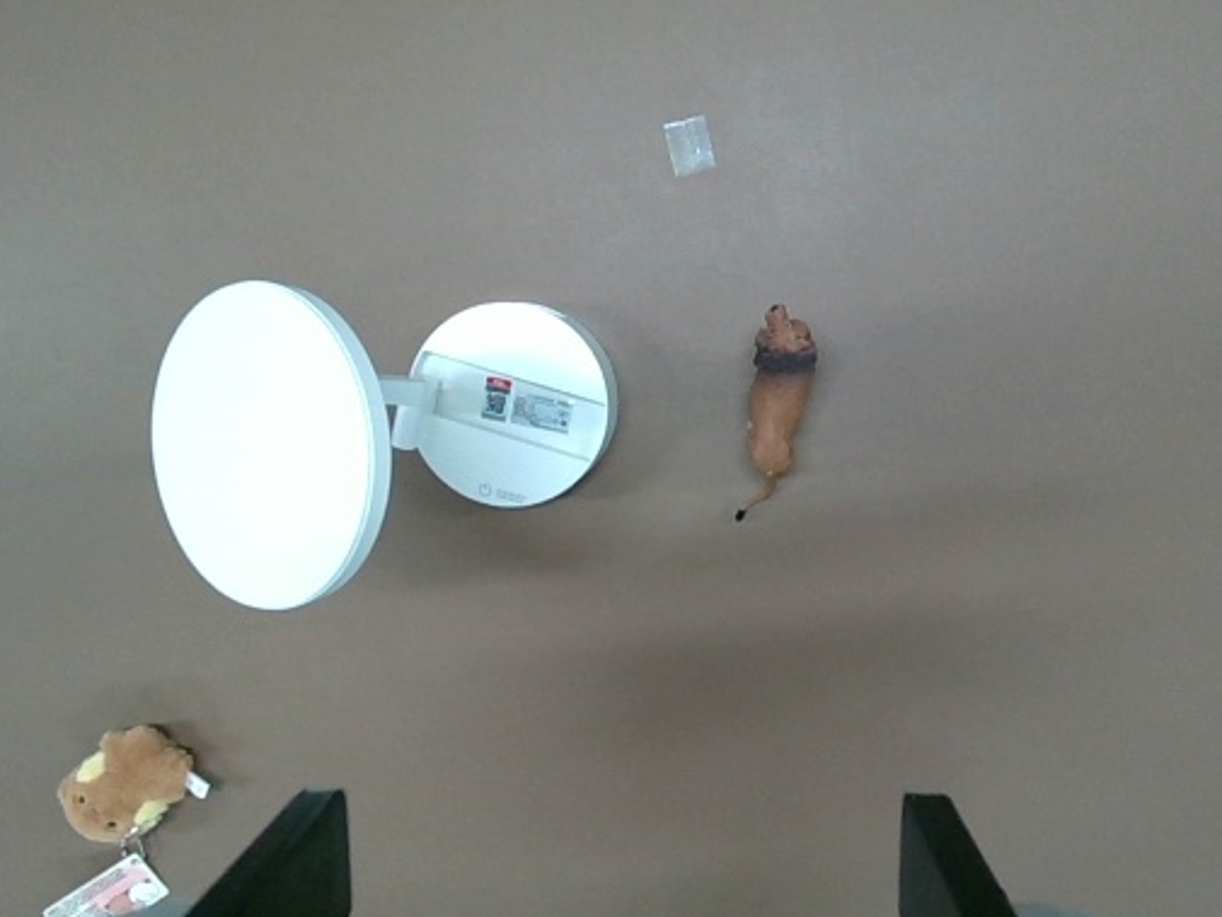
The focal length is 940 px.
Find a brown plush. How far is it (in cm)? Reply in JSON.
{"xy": [117, 794], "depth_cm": 58.0}
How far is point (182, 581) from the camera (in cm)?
59.5
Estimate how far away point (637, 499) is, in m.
0.567
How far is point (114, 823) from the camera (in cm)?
58.5
